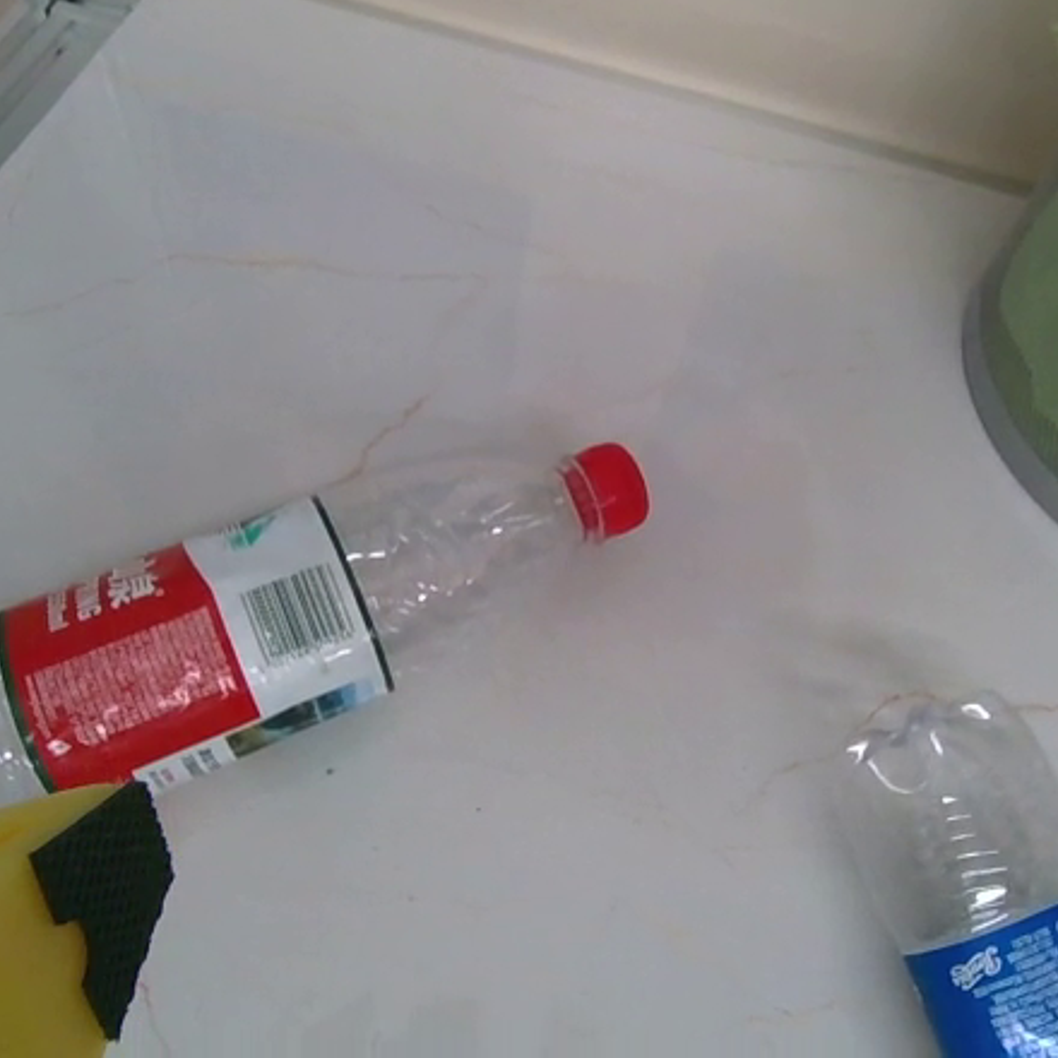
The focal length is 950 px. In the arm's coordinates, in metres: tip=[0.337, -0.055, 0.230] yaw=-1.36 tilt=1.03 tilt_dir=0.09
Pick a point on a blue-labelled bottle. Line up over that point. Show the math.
Blue-labelled bottle: at (1013, 900)
Where the gripper would land: (482, 997)
Gap right in the image ≈ 0.142 m
Gap up in the image ≈ 0.021 m
Image right, in the arm's axes = (cos(yaw), sin(yaw)) = (cos(-1.36), sin(-1.36)) = (0.209, -0.978)
Image up, in the arm's axes = (-sin(yaw), cos(yaw)) = (0.978, 0.209)
Move = gap right × image right + gap up × image up = 0.142 × (0.209, -0.978) + 0.021 × (0.978, 0.209) = (0.050, -0.134) m
Goal = tip + move = (0.337, -0.055) + (0.050, -0.134) = (0.387, -0.189) m
Length of the move = √(0.050² + (-0.134)²) = 0.143 m
Already lined up (within 0.02 m)? 0.143 ≥ 0.02, so no
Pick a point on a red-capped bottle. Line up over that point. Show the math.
Red-capped bottle: at (200, 652)
Where the gripper would land: (482, 997)
Gap right in the image ≈ -0.084 m
Gap up in the image ≈ 0.078 m
Image right, in the arm's axes = (cos(yaw), sin(yaw)) = (cos(-1.36), sin(-1.36)) = (0.209, -0.978)
Image up, in the arm's axes = (-sin(yaw), cos(yaw)) = (0.978, 0.209)
Move = gap right × image right + gap up × image up = -0.084 × (0.209, -0.978) + 0.078 × (0.978, 0.209) = (0.059, 0.098) m
Goal = tip + move = (0.337, -0.055) + (0.059, 0.098) = (0.396, 0.043) m
Length of the move = √(0.059² + 0.098²) = 0.114 m
Already lined up (within 0.02 m)? 0.114 ≥ 0.02, so no
